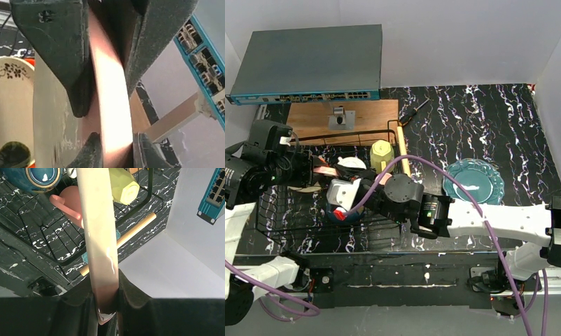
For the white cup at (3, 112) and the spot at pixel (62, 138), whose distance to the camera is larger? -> The white cup at (3, 112)
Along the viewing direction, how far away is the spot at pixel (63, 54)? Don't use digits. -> Twelve centimetres
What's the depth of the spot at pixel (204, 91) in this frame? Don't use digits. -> Forty-one centimetres
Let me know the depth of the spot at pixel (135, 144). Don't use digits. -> Twelve centimetres
